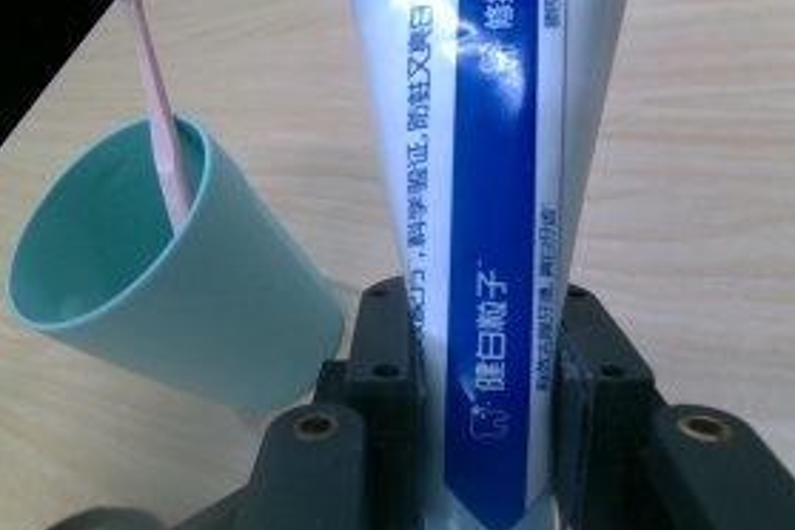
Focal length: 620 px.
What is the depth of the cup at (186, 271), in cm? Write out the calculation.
Real span ≈ 7.6 cm
Edge pixels: (143, 371), (235, 163)
Span in the image = √((235 − 143)² + (371 − 163)²) = 227 px
Depth = focal length × real span ÷ span in the image = 620 × 7.6 ÷ 227 = 20.8 cm
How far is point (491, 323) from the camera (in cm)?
8.5
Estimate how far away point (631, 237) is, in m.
0.235
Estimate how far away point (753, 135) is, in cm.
23.6
